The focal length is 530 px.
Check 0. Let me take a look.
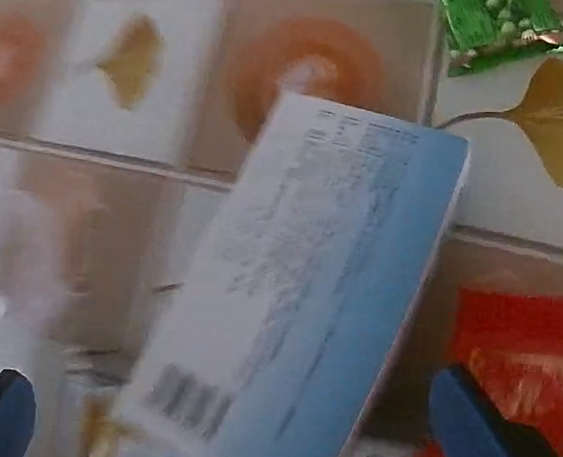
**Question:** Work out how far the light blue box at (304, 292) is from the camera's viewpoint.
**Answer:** 0.162 m

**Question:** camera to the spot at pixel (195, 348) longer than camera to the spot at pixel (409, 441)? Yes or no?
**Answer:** No

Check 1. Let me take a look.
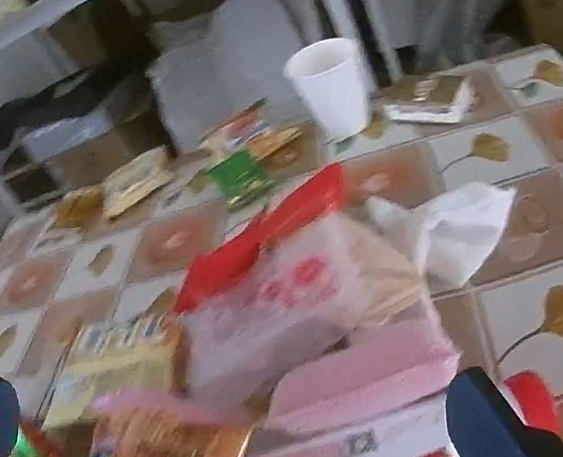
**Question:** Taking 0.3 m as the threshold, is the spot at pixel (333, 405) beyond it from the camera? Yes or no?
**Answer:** No

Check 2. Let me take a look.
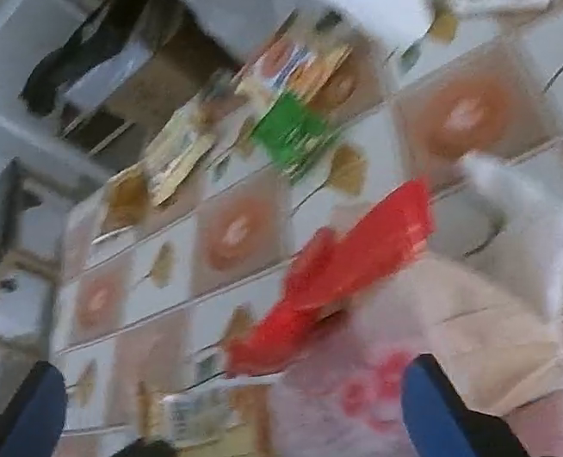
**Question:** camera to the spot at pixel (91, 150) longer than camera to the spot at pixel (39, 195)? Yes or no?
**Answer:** Yes

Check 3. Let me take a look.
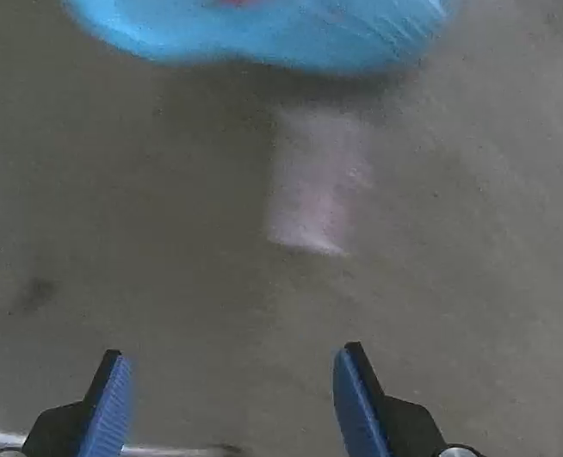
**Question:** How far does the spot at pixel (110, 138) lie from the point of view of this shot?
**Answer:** 0.601 m

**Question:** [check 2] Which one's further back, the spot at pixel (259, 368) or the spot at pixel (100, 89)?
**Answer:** The spot at pixel (100, 89)

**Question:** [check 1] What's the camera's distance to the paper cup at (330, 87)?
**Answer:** 0.494 m

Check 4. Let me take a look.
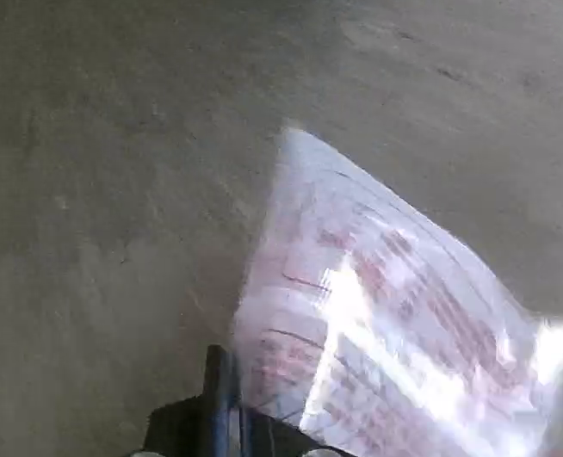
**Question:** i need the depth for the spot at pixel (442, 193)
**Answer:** 0.155 m

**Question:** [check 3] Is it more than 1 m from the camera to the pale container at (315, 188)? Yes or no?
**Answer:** No

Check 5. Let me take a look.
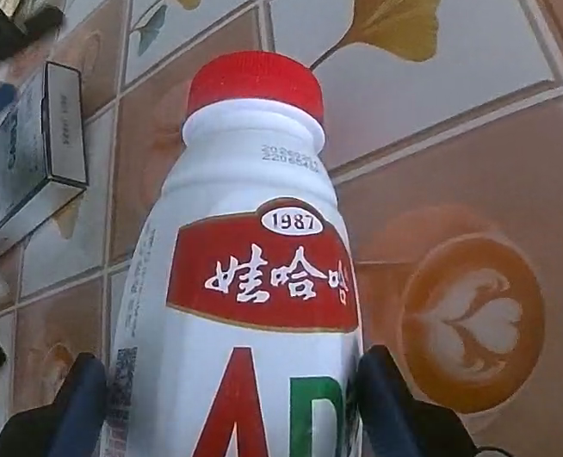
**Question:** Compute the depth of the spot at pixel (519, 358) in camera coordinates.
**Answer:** 0.113 m

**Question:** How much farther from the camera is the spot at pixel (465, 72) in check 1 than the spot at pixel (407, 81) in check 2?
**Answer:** 0.168 m

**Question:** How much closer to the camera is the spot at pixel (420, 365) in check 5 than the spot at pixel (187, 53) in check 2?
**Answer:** 1.202 m

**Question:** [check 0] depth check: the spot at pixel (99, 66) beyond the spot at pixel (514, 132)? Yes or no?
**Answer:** Yes

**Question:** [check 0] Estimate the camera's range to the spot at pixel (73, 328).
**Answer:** 0.242 m

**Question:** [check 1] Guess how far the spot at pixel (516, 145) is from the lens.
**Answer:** 0.420 m

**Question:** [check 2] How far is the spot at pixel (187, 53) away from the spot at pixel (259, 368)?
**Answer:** 1.225 m

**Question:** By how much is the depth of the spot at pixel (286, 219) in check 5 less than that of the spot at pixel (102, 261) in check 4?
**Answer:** 0.045 m

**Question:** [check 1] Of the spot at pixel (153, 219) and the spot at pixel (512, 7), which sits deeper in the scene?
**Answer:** The spot at pixel (512, 7)

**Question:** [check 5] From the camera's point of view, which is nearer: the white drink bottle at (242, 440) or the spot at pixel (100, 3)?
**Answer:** The white drink bottle at (242, 440)

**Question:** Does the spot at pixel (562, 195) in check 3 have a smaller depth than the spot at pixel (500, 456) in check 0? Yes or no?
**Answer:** No

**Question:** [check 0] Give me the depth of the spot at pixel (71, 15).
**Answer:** 0.274 m

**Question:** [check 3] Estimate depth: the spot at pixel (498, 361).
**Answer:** 0.371 m

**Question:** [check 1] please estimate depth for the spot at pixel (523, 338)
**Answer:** 0.282 m

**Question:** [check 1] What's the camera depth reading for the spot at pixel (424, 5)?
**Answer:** 1.468 m

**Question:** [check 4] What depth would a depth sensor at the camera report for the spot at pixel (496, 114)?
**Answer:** 0.156 m

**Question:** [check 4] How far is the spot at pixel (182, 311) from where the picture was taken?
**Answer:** 0.157 m

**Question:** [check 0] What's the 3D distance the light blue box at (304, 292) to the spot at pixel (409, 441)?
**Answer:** 0.081 m

